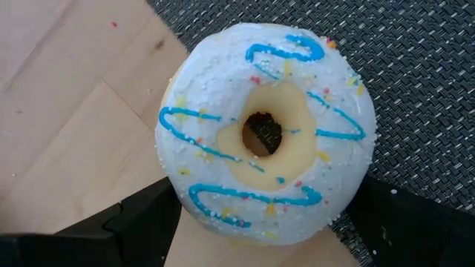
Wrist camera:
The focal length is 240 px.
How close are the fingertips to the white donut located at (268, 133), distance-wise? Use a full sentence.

The white donut located at (268, 133) sits 20 mm from the gripper's fingertips.

